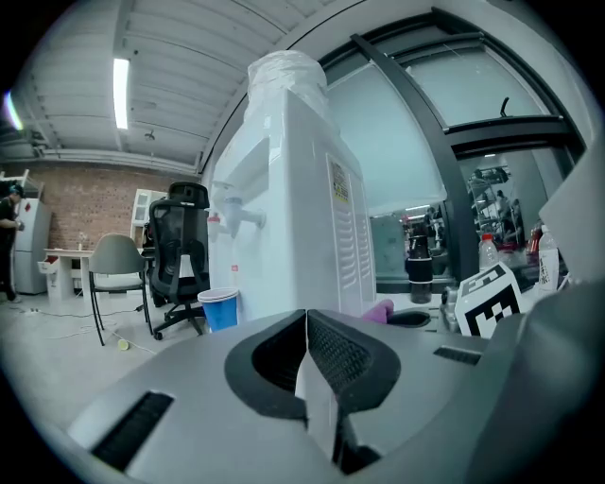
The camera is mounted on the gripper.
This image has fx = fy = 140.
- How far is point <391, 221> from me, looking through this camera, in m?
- 0.993 m
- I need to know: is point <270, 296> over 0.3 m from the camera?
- no
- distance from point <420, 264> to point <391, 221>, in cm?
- 67.3 cm
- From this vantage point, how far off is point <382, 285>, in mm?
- 608 mm
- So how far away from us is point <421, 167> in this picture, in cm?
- 53.0 cm
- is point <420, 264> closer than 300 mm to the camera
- no
